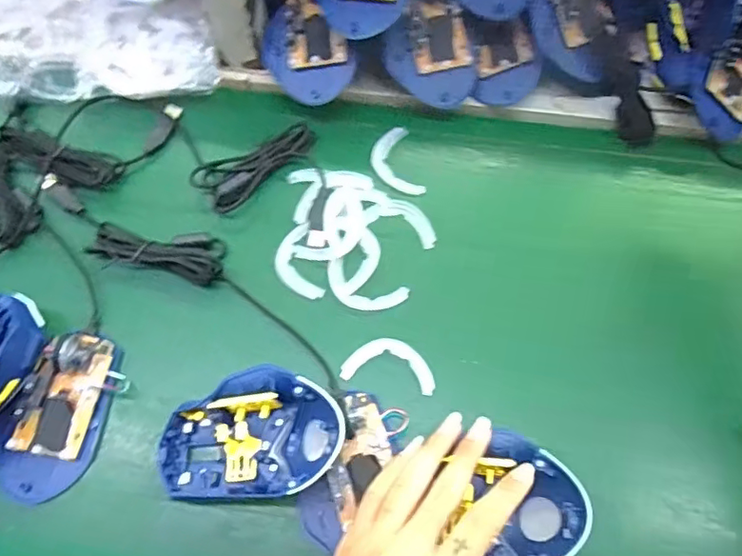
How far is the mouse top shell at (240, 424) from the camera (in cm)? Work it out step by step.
Opposite edges: (161, 433), (346, 433)
True size ≈ 11.5 cm
Size in pixels = 346 - 161 = 185 px
Focal length ≈ 560 px
Depth = focal length * true size / size in pixels = 560 * 11.5 / 185 = 34.8 cm
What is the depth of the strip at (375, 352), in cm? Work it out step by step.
Opposite edges: (340, 367), (436, 385)
True size ≈ 6.8 cm
Size in pixels = sqrt((436 - 340)^2 + (385 - 367)^2) = 98 px
Depth = focal length * true size / size in pixels = 560 * 6.8 / 98 = 38.9 cm
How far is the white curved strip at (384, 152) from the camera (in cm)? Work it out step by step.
Opposite edges: (394, 127), (415, 196)
True size ≈ 5.9 cm
Size in pixels = sqrt((415 - 394)^2 + (196 - 127)^2) = 72 px
Depth = focal length * true size / size in pixels = 560 * 5.9 / 72 = 45.9 cm
